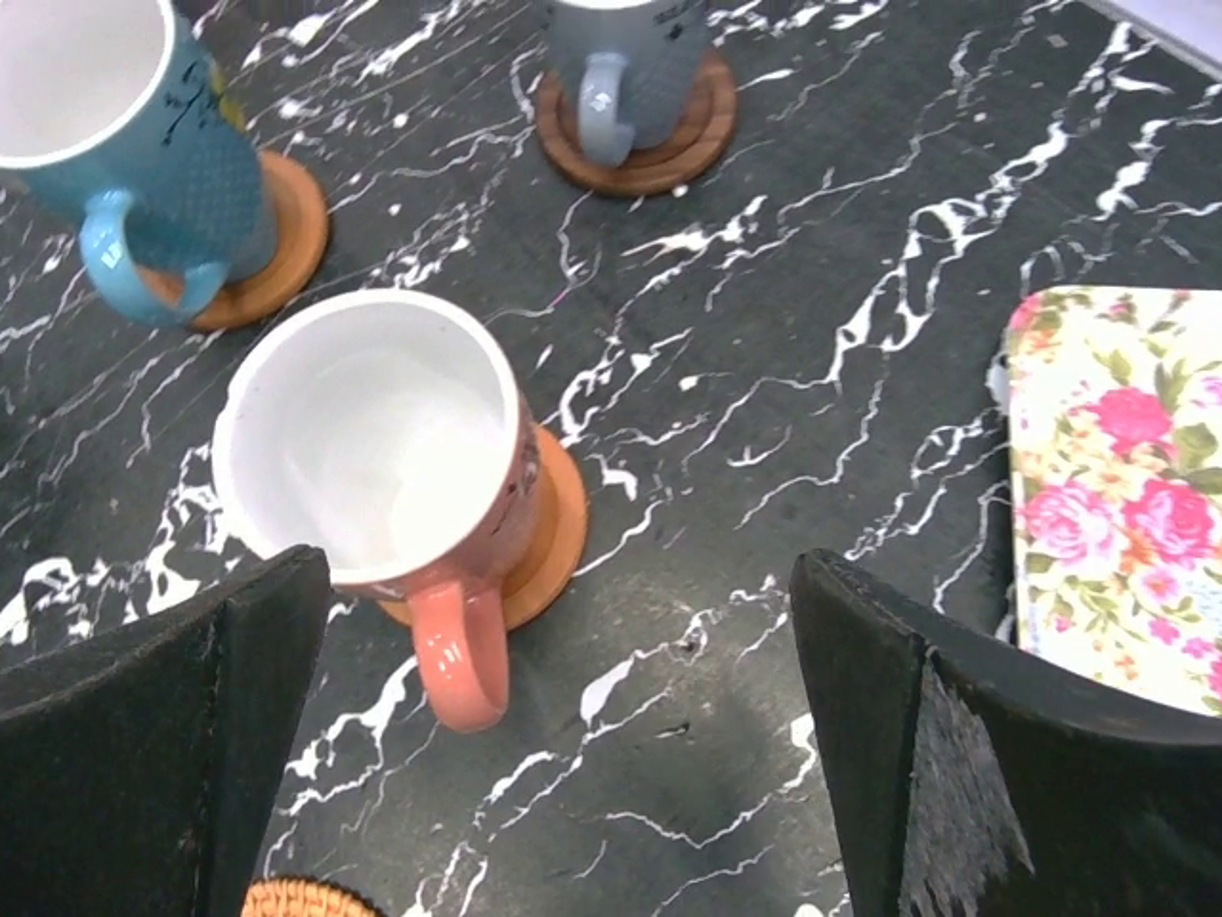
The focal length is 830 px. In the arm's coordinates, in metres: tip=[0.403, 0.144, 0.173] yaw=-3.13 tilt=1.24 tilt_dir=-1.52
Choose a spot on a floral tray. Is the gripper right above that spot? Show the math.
Floral tray: pixel (1213, 583)
Going straight down, the gripper lands at: (619, 673)
Gap right in the picture: about 0.204 m
Gap up in the picture: about 0.025 m
Picture right, in the arm's axes = (cos(yaw), sin(yaw)) = (cos(-3.13), sin(-3.13)) = (-1.000, -0.012)
Picture up, in the arm's axes = (-sin(yaw), cos(yaw)) = (0.012, -1.000)
Move = gap right * picture right + gap up * picture up = 0.204 * (-1.000, -0.012) + 0.025 * (0.012, -1.000) = (-0.204, -0.027) m
New position = tip + move = (0.403, 0.144) + (-0.204, -0.027) = (0.199, 0.117) m
Length of the move = sqrt((-0.204)^2 + (-0.027)^2) = 0.206 m
Lined up (within 0.02 m)? 0.206 >= 0.02, so no
